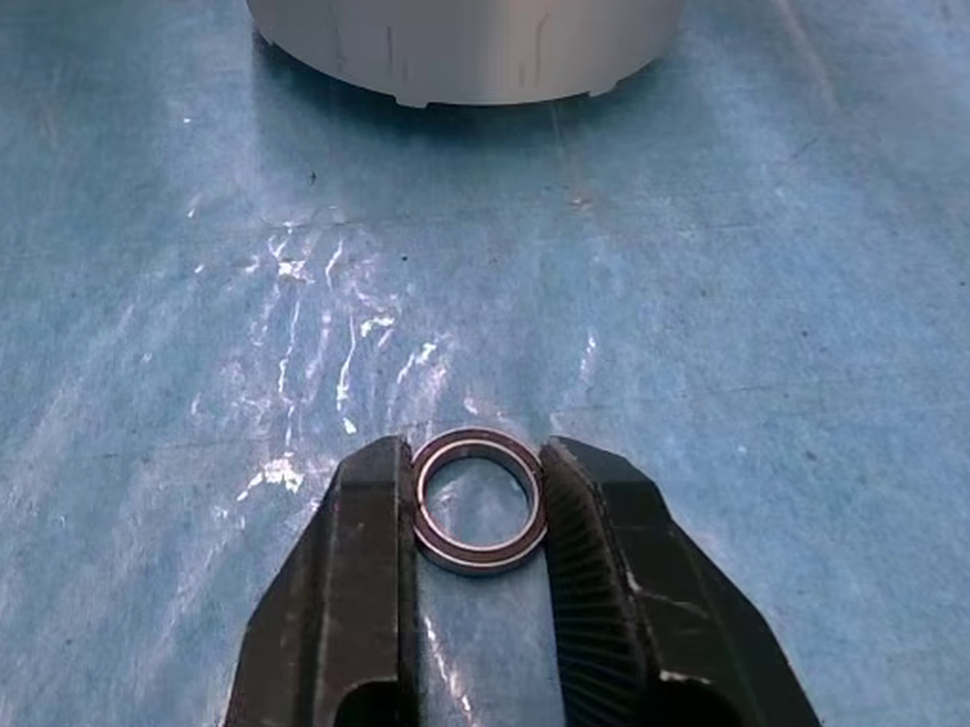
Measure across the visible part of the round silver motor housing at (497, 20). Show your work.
Real size ~ 8.4 cm
Edge pixels: (254, 20), (677, 20)
Size in pixels = 677 - 254 = 423 px
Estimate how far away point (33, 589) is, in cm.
10.1
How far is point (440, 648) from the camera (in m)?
0.095
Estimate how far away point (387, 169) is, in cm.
14.5
